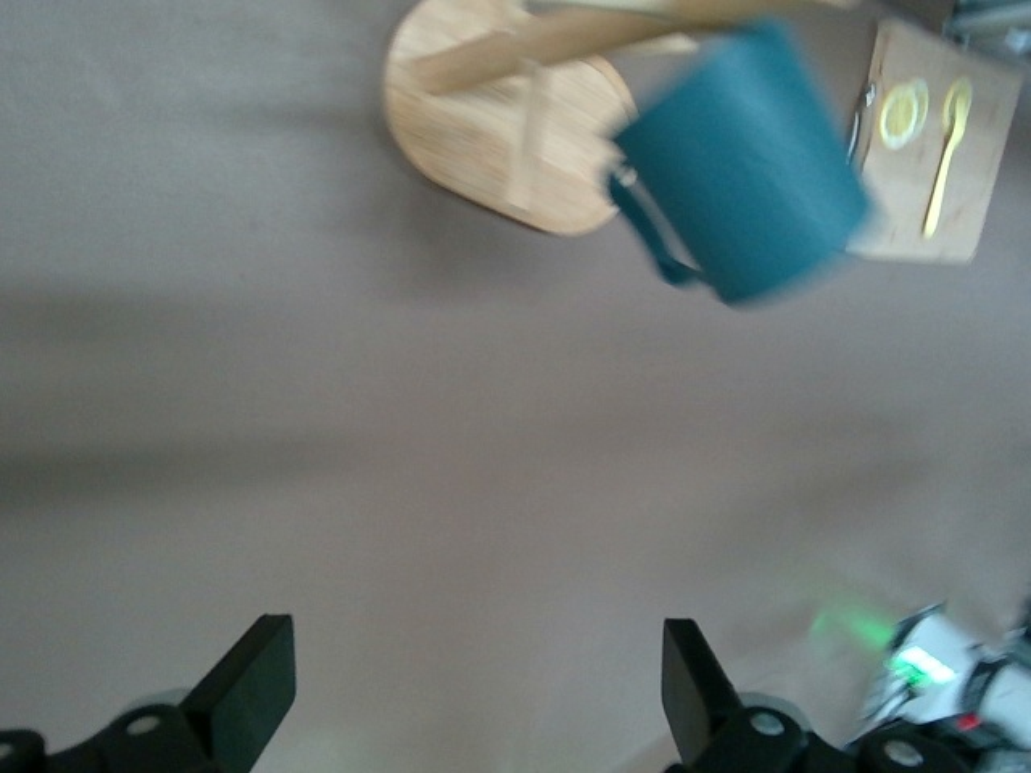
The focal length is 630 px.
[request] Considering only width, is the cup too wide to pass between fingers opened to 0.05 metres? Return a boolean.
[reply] true
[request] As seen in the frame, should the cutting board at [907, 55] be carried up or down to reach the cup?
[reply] down
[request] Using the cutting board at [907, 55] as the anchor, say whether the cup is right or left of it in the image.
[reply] left
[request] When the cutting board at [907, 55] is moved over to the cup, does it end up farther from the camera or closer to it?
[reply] closer
